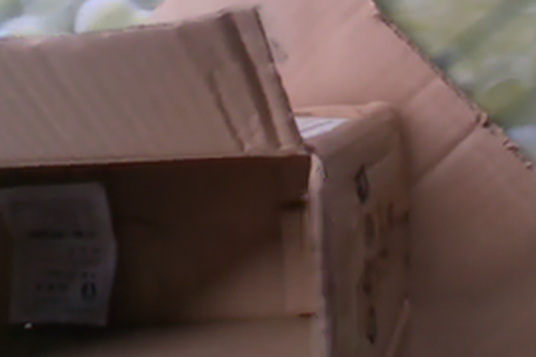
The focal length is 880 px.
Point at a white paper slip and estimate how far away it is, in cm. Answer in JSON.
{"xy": [57, 219], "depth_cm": 43.5}
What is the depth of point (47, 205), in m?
0.433
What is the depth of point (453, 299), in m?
0.421
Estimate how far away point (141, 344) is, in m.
0.403
